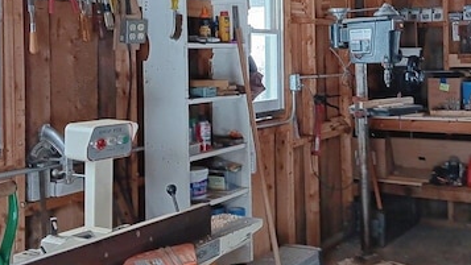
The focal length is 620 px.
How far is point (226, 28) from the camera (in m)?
3.12
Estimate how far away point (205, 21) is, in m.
3.07
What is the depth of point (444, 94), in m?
4.88
